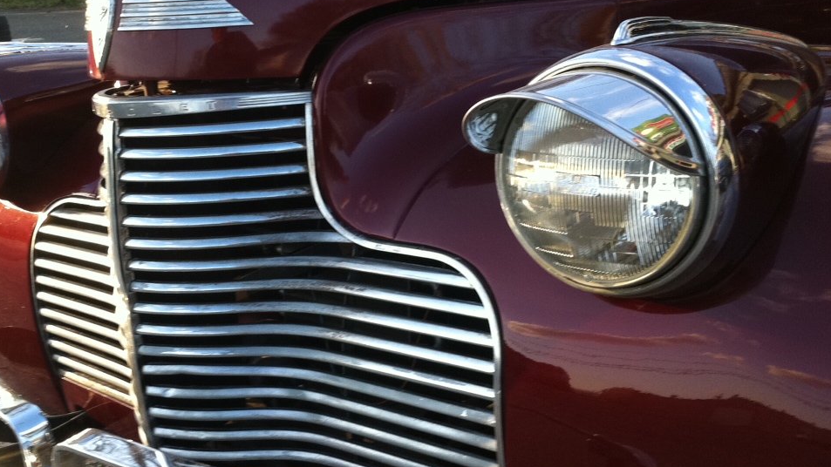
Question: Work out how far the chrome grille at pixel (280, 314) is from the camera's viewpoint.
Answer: Somewhere near 1.29 meters.

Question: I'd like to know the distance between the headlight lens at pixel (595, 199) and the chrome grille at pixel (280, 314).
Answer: My estimate is 0.28 meters.

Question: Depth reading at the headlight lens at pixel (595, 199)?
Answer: 1.25 meters.

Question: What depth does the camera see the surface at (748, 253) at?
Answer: Close to 1.25 meters.

